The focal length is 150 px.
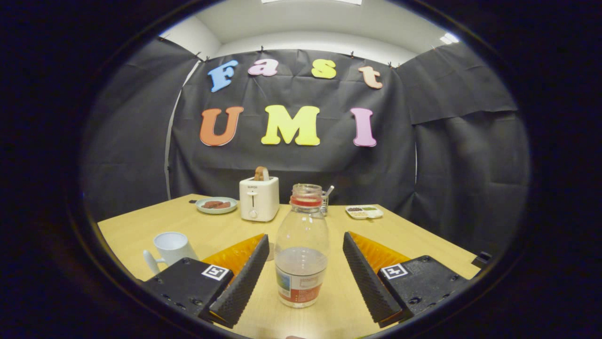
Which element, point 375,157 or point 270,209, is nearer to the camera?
point 270,209

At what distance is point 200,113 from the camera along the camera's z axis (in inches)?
33.18

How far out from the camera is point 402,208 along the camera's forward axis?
0.941m

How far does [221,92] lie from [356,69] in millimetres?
1061

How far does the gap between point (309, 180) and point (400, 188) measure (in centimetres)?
63.8

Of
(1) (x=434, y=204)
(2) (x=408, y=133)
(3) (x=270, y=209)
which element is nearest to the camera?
(3) (x=270, y=209)

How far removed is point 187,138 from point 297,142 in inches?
30.99

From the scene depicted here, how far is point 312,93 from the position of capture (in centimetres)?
88.6

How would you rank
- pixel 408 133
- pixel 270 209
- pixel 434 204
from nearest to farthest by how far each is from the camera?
pixel 270 209 < pixel 434 204 < pixel 408 133

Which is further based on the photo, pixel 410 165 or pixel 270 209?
pixel 410 165

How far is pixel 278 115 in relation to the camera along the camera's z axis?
2.853 ft

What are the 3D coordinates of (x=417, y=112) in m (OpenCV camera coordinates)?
(0.846, -0.539, 0.834)

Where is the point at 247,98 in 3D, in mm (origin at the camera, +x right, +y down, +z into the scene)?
(-384, -587, 860)

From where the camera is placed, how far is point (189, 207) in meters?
0.541

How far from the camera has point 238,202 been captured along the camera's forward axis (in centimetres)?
72.5

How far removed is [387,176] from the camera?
91.6cm

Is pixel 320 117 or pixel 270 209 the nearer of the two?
pixel 270 209

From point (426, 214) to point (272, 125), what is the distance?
4.047ft

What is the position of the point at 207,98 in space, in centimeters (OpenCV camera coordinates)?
(-73.2, -66.0, 84.5)

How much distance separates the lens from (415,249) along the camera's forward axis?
30.7 cm

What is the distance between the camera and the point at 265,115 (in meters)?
0.868

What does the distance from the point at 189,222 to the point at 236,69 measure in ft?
4.068

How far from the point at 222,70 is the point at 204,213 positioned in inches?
49.00
